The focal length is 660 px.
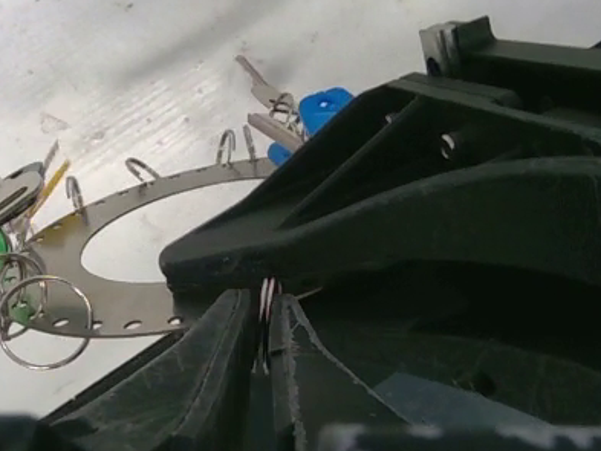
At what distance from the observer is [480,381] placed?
0.480 ft

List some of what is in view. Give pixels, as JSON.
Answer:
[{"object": "thin wire ring", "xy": [266, 300]}]

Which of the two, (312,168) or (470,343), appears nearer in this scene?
(470,343)

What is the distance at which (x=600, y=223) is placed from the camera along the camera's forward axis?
4.29 inches

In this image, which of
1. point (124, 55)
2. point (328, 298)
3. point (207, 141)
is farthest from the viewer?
point (207, 141)

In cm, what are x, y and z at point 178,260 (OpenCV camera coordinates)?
(-3.1, 0.9, 16.9)

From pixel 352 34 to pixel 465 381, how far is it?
0.880 feet

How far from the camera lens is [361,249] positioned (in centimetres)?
14.5

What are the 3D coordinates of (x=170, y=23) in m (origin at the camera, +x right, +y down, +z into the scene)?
(-0.068, -0.105, 0.342)

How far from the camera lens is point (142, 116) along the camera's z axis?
0.36m

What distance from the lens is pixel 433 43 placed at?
0.561 ft

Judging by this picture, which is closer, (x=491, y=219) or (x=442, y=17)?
(x=491, y=219)

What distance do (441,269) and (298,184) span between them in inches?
1.79

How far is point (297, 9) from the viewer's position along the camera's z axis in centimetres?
36.1

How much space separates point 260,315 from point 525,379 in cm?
5.9

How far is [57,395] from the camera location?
16.04 inches

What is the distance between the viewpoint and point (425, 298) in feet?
0.51

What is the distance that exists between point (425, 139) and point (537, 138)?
1.44 inches
